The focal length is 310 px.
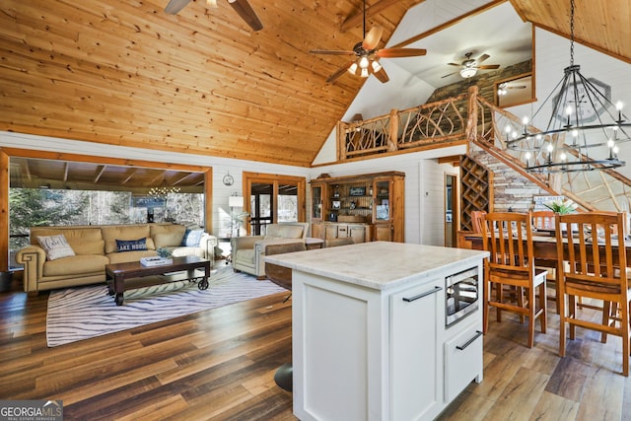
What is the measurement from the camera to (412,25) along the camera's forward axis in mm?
6328

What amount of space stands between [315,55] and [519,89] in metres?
5.27

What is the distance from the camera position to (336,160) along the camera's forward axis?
7.92 m

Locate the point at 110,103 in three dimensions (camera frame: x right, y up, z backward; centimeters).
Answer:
(-329, 173, -496)

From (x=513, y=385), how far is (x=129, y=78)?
5.91 m

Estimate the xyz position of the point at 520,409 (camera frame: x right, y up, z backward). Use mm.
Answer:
(1217, -1185, -1834)

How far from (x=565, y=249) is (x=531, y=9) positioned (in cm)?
432

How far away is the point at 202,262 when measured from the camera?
4.55m

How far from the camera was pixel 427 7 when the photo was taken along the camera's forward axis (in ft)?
19.8

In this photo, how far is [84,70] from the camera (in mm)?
4391

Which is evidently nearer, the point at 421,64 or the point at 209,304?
the point at 209,304

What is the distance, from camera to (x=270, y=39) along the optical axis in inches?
202

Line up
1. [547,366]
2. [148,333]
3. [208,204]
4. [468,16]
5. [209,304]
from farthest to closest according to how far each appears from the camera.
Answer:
[208,204] → [468,16] → [209,304] → [148,333] → [547,366]

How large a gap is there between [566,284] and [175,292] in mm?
4548

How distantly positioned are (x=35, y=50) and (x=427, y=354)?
556cm

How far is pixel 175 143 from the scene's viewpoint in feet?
20.4

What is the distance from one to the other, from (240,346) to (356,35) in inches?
228

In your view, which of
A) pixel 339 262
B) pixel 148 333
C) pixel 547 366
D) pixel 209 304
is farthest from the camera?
pixel 209 304

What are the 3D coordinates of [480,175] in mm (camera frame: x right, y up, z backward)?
(2994, 644, -5590)

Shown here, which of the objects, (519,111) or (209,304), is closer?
(209,304)

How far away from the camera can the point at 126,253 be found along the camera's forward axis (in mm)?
5137

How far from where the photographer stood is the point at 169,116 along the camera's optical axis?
5.63 metres

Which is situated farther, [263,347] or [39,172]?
[39,172]
